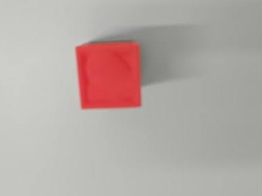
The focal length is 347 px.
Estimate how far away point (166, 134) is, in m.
0.43
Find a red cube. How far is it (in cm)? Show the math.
Pixel: (109, 75)
Edges: (77, 76), (139, 74)
Apparent span = √((139 − 77)² + (76 − 74)²) = 62 px
Actual span ≈ 5.4 cm
Distance = focal length × actual span / apparent span = 347 × 5.4 / 62 = 30.2 cm
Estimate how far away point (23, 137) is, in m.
0.43
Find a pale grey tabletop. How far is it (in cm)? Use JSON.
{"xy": [135, 188], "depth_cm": 45.2}
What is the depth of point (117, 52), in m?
0.30
